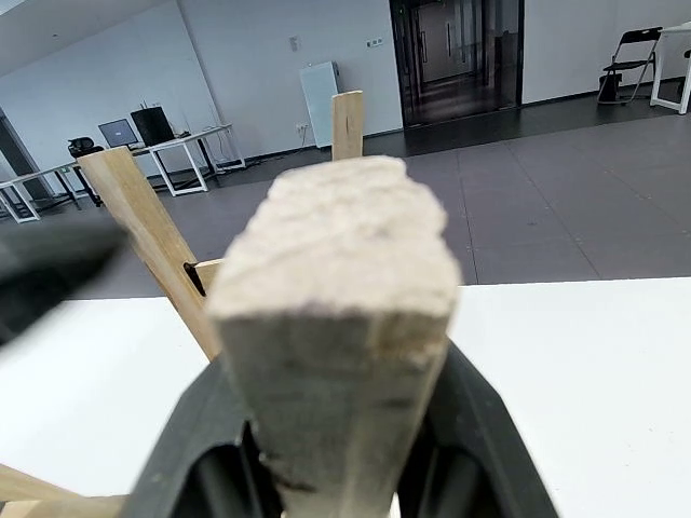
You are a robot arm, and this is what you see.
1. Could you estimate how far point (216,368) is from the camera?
7 cm
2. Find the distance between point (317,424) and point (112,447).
33 cm
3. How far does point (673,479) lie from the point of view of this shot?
18 cm
